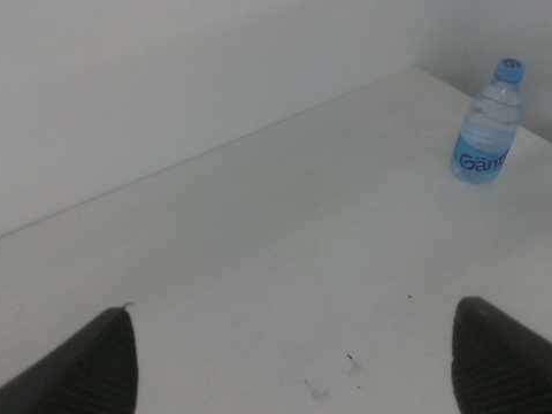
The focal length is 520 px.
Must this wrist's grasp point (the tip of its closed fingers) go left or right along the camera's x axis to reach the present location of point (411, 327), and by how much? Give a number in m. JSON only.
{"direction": "right", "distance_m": 0.134}

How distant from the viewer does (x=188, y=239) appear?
2.094 ft

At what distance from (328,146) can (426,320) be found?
306 mm

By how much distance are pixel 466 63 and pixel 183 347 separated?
30.84 inches

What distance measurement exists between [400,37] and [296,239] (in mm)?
421

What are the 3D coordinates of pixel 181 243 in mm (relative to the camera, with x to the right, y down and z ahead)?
(-115, 44, 634)

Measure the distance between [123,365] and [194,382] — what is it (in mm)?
412

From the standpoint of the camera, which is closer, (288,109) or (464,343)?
(464,343)

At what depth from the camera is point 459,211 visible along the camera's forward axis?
2.130ft

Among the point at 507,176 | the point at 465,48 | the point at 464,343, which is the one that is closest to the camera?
the point at 464,343

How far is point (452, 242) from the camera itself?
0.61 metres

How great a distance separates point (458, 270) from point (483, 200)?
4.95 inches

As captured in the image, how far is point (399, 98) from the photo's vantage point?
0.83 meters

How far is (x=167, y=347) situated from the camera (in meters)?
0.53

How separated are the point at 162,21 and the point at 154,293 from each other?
1.000 ft

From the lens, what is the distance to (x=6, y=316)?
1.816ft

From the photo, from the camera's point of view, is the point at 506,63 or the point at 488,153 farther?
the point at 488,153

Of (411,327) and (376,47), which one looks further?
(376,47)

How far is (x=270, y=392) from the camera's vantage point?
0.49m

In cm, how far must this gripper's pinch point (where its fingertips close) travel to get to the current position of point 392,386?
40.8

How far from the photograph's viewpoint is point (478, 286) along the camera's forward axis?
1.863 ft

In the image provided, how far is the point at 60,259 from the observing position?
61.4 cm

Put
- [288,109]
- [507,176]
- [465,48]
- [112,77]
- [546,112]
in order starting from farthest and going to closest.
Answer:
[465,48], [546,112], [288,109], [507,176], [112,77]

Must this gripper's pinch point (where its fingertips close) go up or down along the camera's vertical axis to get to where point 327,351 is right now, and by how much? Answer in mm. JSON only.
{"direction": "down", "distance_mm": 112}

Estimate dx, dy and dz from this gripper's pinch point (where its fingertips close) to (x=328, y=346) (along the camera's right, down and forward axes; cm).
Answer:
(4.8, 10.9, 40.2)

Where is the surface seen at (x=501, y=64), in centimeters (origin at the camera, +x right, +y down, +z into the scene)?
(24.7, -15.5, 57.2)

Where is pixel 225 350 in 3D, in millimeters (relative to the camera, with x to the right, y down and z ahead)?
(-50, 144, 523)
